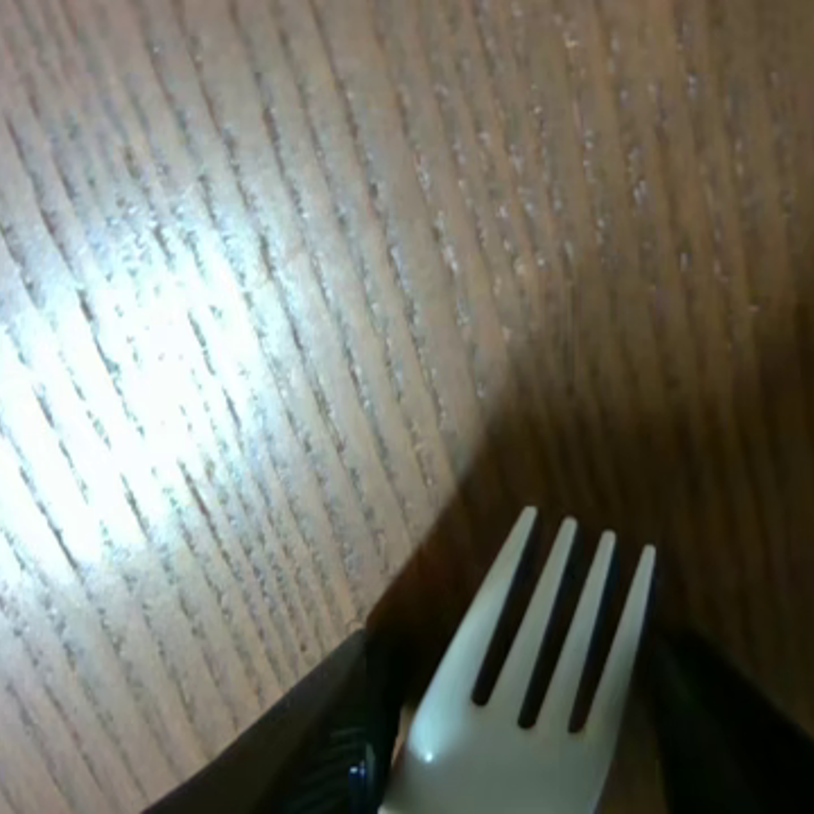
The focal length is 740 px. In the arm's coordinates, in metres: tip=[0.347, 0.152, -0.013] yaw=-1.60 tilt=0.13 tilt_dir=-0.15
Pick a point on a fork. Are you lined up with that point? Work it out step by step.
Fork: pixel (494, 767)
Where the gripper would land: (508, 667)
Gap right in the image ≈ -0.002 m
Gap up in the image ≈ -0.003 m
Image right, in the arm's axes = (cos(yaw), sin(yaw)) = (cos(-1.60), sin(-1.60)) = (-0.029, -1.000)
Image up, in the arm's axes = (-sin(yaw), cos(yaw)) = (1.000, -0.029)
Move = gap right * image right + gap up * image up = -0.002 * (-0.029, -1.000) + (-0.003) * (1.000, -0.029) = (-0.003, 0.002) m
Target = tip + move = (0.347, 0.152) + (-0.003, 0.002) = (0.344, 0.154) m
Distance to move = sqrt((-0.003)^2 + 0.002^2) = 0.004 m
Lined up (within 0.02 m)? 0.004 < 0.02, so yes
